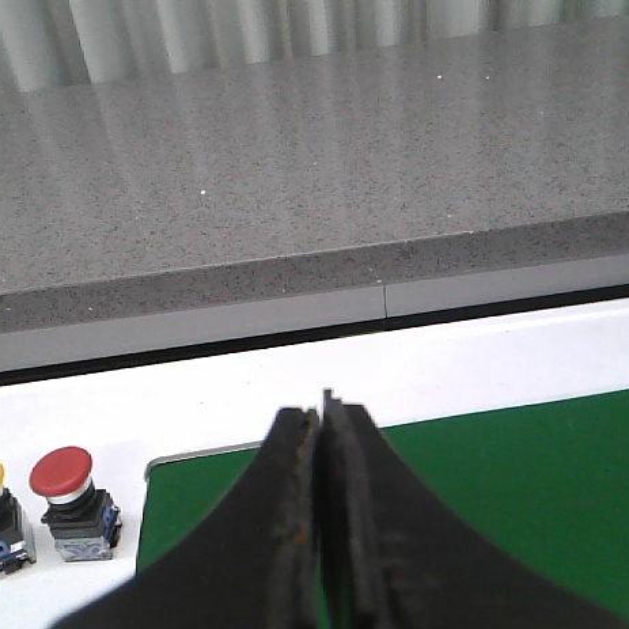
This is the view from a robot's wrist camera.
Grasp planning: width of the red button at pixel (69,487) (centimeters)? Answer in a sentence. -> The breadth of the red button at pixel (69,487) is about 3.8 cm.
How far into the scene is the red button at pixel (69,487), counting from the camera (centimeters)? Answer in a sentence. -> From the viewpoint of this photo, the red button at pixel (69,487) is 41.5 cm away.
